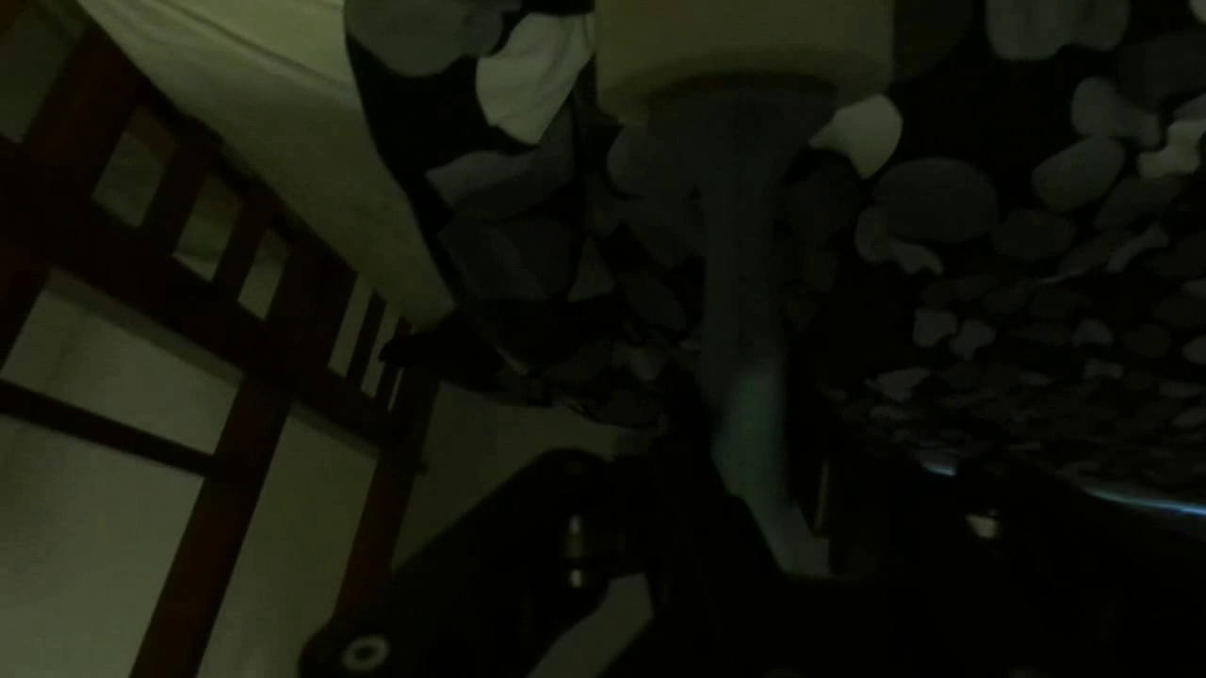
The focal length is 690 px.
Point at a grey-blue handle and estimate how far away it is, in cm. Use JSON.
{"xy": [745, 254], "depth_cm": 14.7}
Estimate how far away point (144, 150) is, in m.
0.629
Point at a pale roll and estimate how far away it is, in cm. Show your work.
Location: (745, 48)
Edges: (596, 63), (895, 63)
Span in the image = 895 − 596 = 299 px
Actual span ≈ 6.0 cm
Depth = focal length × actual span ÷ span in the image = 690 × 6.0 ÷ 299 = 13.8 cm
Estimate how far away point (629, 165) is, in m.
0.399
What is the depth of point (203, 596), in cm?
73.9
